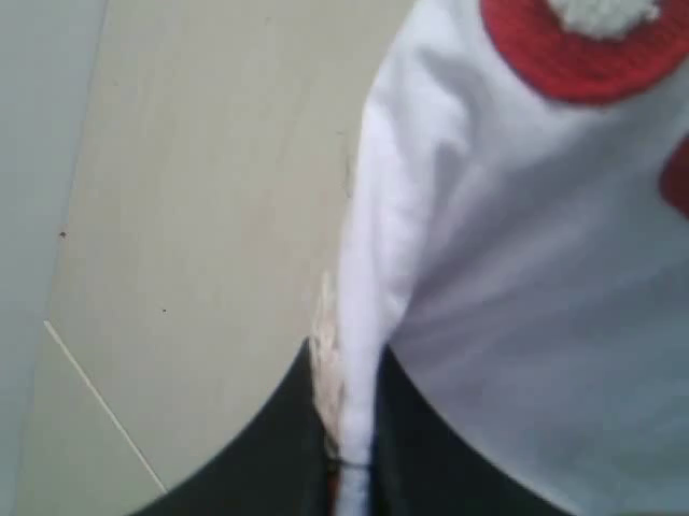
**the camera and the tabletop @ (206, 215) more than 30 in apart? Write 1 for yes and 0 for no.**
0

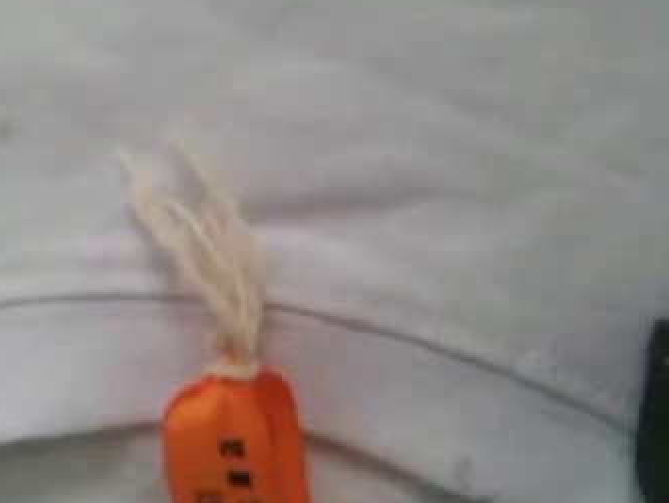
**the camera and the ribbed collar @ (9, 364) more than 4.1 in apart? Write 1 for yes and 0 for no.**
1

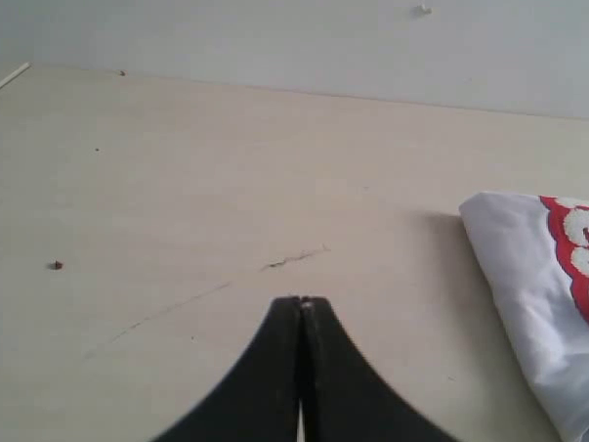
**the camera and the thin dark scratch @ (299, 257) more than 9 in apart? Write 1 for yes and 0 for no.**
1

